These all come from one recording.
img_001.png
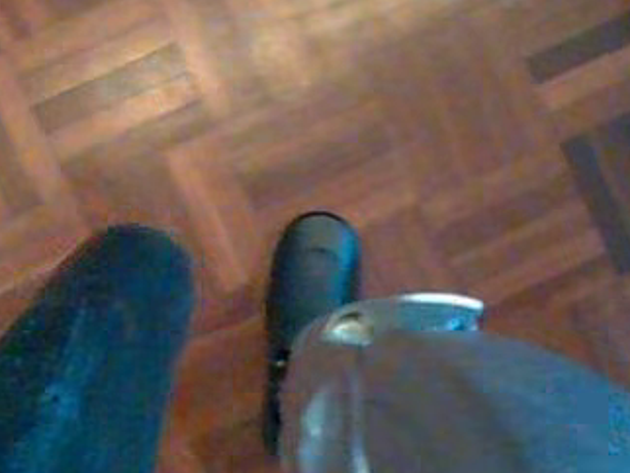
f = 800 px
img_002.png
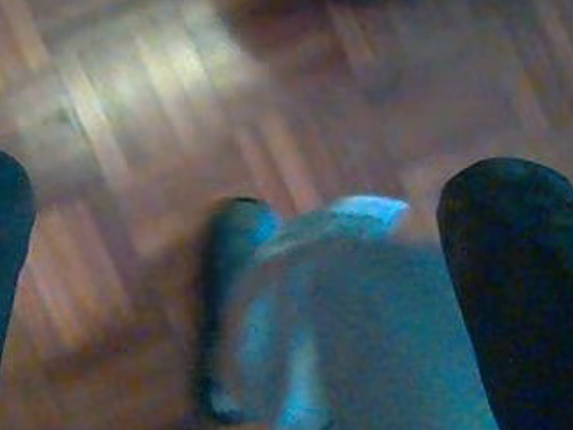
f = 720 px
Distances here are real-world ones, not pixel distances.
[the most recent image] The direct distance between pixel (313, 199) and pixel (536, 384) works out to 57.0 centimeters.
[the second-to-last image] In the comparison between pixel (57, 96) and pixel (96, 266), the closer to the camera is pixel (96, 266).
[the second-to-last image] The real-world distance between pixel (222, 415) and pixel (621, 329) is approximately 33.4 centimeters.
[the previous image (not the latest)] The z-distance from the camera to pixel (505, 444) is 14.9 centimeters.
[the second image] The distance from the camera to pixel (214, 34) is 62.2 centimeters.
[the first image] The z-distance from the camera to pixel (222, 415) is 64.8 centimeters.
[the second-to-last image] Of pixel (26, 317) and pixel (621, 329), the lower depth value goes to pixel (26, 317).
